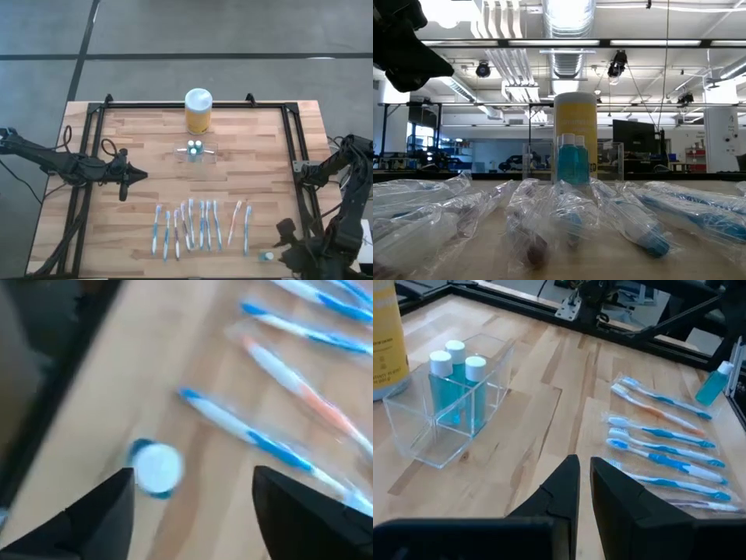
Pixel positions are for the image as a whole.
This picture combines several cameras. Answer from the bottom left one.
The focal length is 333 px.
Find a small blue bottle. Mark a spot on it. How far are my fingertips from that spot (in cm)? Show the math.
Where the fingertips would meet: at (201, 484), depth ~ 10.9 cm
Small blue bottle: at (154, 468), depth ~ 15.1 cm
Forward = object depth - fingertip depth = 15.1 - 10.9 = 4.2 cm
Right of the fingertips ~ -1.7 cm
Down from the fingertips ~ 0.0 cm
Straight-line distance = sqrt(forward**2 + right**2 + down**2) = sqrt(4.2**2 + (-1.7)**2 + 0.0**2) = 4.5 cm
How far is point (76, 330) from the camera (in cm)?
24.8
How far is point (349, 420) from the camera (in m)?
0.28
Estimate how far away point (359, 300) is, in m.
0.30
